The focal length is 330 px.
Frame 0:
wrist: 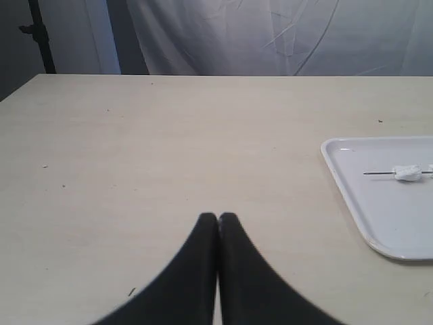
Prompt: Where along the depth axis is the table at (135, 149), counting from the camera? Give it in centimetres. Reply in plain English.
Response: Its depth is about 46.3cm.

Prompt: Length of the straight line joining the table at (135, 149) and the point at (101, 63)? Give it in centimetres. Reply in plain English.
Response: About 67.1cm apart.

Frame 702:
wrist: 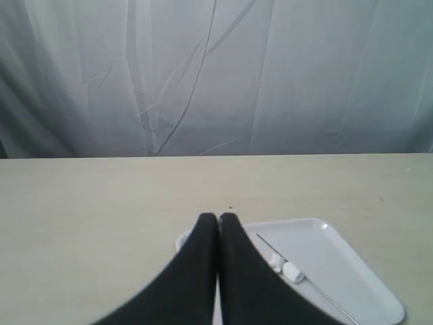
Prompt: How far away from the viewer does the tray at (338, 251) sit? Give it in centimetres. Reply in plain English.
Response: Looks like 50.4cm.

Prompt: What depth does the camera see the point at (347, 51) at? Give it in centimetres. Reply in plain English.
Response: It's 81.5cm away.

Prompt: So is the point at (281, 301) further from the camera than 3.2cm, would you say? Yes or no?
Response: Yes

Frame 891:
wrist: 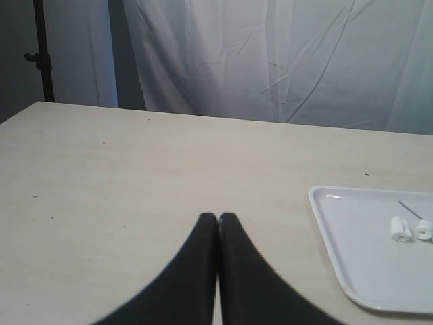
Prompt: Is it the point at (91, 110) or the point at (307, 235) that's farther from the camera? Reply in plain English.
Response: The point at (91, 110) is further.

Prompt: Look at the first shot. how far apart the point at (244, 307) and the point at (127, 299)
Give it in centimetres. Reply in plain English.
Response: Best guess: 24.8cm.

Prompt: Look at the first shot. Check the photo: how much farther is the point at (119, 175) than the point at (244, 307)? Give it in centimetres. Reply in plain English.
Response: Depth difference is 35.1cm.

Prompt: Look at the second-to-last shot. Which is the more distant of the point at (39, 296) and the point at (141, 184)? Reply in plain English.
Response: The point at (141, 184) sits farther back.

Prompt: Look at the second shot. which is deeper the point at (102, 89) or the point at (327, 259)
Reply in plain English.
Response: The point at (102, 89) is further away.

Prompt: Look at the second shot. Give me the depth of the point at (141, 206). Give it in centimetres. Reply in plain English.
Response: The point at (141, 206) sits about 55.0cm away.

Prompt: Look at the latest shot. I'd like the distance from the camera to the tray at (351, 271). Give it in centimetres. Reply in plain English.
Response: The depth is 35.1cm.

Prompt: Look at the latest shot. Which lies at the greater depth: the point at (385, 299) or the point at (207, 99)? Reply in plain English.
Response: The point at (207, 99).

